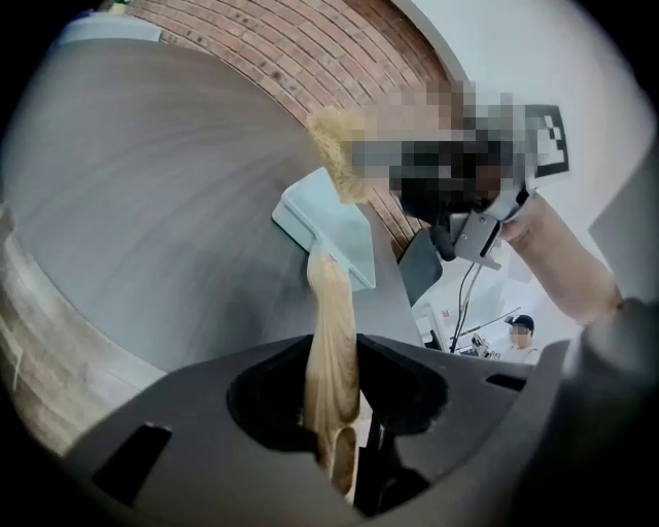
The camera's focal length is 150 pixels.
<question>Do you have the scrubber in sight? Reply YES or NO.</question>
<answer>YES</answer>
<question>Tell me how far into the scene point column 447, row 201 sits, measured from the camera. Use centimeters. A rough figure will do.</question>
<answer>13 cm</answer>
